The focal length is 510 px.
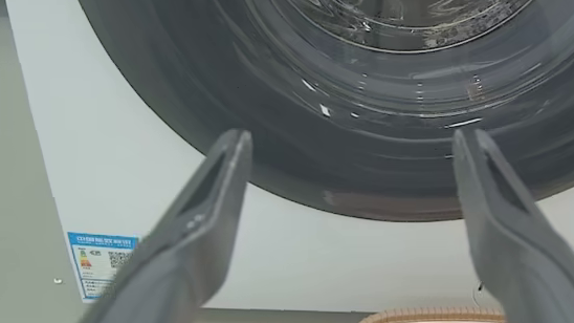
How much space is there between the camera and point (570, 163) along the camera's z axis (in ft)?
1.299

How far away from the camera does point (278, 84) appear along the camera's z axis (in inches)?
15.39

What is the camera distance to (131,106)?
0.414 metres

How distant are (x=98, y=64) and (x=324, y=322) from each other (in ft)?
1.320

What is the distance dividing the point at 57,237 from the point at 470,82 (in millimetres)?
554

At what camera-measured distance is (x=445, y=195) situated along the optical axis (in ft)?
1.372

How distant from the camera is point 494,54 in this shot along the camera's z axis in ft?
1.296

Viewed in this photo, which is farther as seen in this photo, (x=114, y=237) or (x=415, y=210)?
(x=114, y=237)

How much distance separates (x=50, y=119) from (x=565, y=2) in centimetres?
41.4

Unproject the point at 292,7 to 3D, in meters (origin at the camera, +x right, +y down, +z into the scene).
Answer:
(0.005, -0.116, 0.386)

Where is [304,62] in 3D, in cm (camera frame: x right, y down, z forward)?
(1.4, -7.7, 39.6)

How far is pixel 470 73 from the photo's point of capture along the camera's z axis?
399 millimetres

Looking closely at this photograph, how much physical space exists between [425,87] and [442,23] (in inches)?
2.09

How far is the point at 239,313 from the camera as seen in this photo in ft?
2.088

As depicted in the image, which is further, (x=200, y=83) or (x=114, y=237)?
(x=114, y=237)

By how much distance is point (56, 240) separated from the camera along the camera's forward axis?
691 millimetres

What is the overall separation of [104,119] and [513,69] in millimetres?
329

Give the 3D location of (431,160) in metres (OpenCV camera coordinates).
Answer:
(0.117, 0.000, 0.408)

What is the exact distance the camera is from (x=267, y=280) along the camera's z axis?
559mm

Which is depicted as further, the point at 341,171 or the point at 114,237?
the point at 114,237

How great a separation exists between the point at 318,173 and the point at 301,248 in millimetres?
127
